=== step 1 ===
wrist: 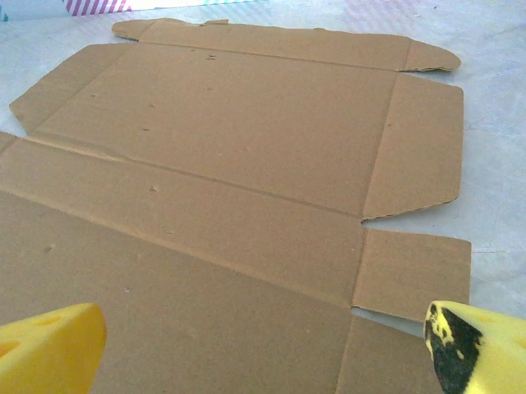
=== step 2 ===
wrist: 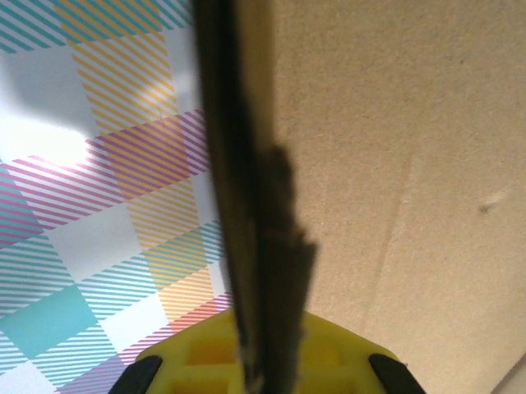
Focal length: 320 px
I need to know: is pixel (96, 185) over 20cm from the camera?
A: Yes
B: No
A
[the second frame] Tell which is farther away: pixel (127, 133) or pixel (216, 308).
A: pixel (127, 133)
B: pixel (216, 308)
B
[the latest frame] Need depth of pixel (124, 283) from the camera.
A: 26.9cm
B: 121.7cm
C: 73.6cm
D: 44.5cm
D
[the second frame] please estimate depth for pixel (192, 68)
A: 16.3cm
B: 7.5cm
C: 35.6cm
C
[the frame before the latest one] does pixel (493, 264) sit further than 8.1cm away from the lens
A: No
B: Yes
B
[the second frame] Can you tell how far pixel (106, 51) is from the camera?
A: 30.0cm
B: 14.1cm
A
